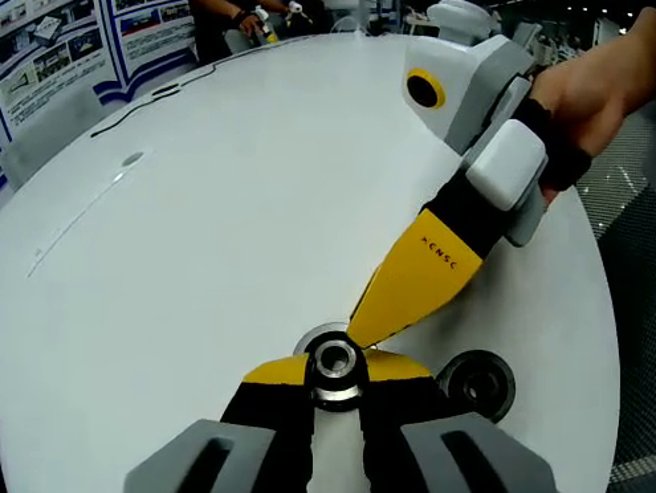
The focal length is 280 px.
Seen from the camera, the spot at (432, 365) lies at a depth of 13.6 centimetres.
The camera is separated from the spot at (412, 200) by 22.6 centimetres.
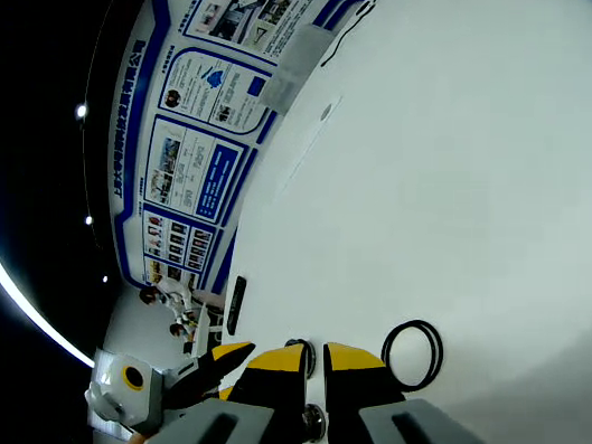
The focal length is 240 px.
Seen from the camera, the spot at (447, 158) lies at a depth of 13.8 centimetres.
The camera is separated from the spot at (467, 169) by 12.0 centimetres.
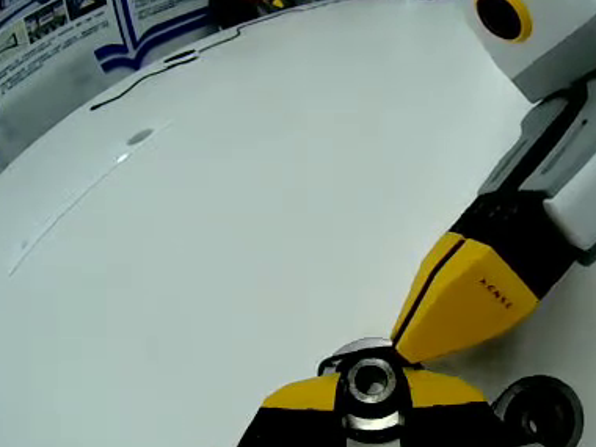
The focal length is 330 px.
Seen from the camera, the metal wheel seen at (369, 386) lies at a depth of 12.3 centimetres.
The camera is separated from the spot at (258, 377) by 15.2 centimetres.
